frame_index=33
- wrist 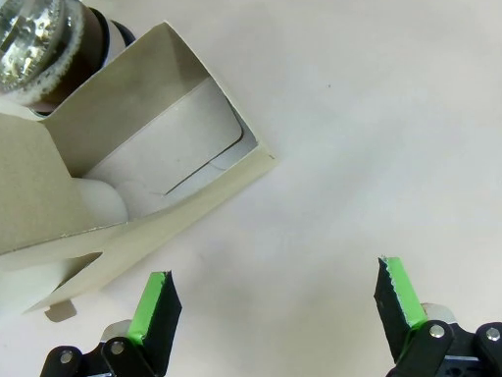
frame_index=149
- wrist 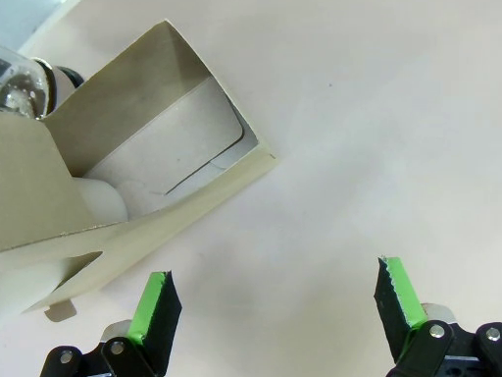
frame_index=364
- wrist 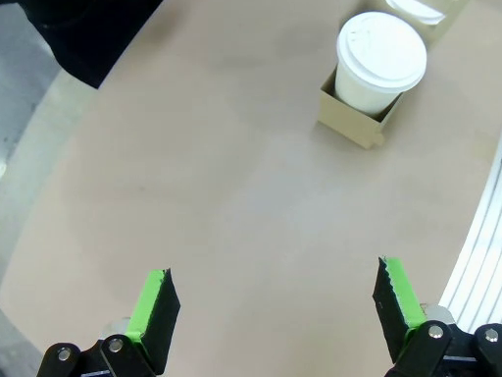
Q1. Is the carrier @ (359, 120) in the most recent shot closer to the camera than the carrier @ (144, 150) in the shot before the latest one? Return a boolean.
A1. false

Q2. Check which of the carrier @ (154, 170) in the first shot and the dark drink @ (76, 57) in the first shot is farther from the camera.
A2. the carrier

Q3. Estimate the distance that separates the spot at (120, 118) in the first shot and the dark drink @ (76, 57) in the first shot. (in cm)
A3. 5.4 centimetres

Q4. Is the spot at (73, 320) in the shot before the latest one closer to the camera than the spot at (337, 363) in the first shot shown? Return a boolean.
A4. false

